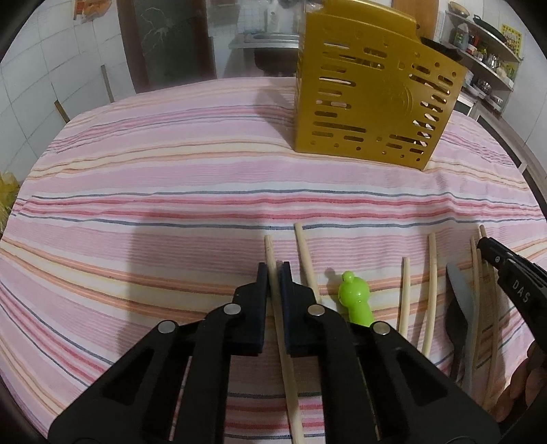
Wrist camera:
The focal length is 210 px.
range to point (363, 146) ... 7.0 inches
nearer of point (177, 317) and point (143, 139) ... point (177, 317)
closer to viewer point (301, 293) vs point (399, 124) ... point (301, 293)
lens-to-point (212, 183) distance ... 6.4 inches
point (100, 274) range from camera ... 4.5 inches
